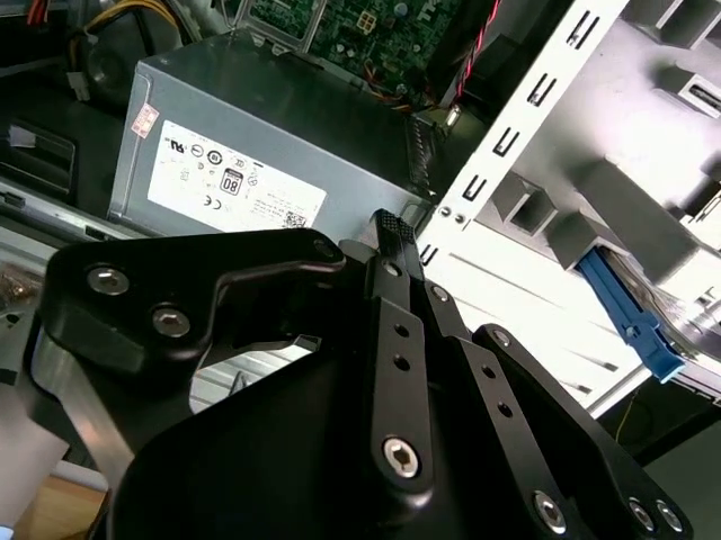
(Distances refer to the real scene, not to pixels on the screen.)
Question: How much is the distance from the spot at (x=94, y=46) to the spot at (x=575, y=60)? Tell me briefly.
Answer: Roughly 31.9 centimeters in a straight line.

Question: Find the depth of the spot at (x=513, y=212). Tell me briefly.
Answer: Its depth is about 33.2 centimeters.

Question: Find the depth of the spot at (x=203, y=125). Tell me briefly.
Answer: Approximately 19.4 centimeters.

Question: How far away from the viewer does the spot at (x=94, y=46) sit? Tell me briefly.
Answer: Approximately 31.4 centimeters.

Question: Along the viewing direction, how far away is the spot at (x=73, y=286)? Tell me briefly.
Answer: 6.9 centimeters from the camera.

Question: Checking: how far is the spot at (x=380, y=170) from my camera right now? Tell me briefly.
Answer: Maybe 21.0 centimeters.

